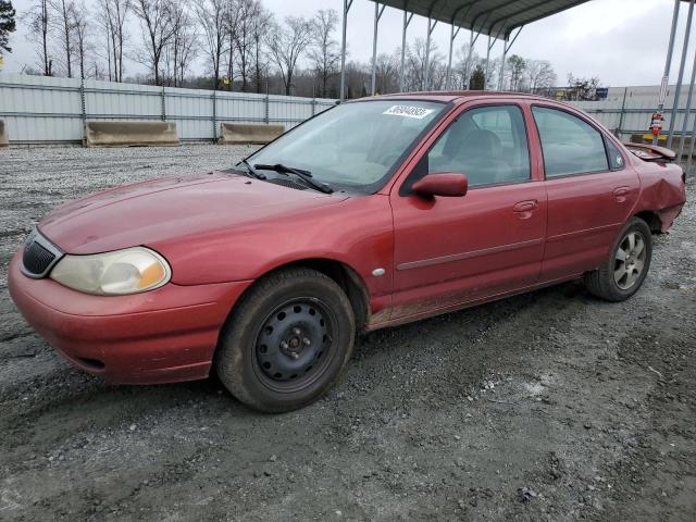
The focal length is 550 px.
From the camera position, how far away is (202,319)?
7.79ft

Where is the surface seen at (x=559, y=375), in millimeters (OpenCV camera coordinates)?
(1269, 688, 3270)

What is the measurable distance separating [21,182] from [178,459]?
9.25 meters

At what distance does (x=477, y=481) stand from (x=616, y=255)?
2.80 metres

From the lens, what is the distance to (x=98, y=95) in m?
19.1

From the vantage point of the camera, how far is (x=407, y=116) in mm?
3393

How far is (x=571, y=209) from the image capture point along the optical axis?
3.79m

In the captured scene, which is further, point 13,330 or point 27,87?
point 27,87

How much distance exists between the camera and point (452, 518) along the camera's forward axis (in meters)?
2.09

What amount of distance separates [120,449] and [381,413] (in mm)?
1236

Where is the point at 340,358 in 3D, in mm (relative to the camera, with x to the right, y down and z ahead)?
(-37, 512, 2869)

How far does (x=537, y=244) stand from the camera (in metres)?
3.64

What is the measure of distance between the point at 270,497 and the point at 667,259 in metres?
5.53

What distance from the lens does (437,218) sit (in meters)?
3.06

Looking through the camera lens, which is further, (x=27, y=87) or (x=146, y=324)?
(x=27, y=87)

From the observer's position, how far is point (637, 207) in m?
4.35

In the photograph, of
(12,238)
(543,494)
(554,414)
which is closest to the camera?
(543,494)

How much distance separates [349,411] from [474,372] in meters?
0.89

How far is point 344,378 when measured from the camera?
3.12 m

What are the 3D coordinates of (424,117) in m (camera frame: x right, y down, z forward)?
(0.46, -0.86, 3.29)

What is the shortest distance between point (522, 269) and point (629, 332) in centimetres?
104

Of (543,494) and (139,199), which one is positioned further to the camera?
(139,199)

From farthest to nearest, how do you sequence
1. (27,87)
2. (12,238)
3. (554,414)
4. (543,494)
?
(27,87)
(12,238)
(554,414)
(543,494)
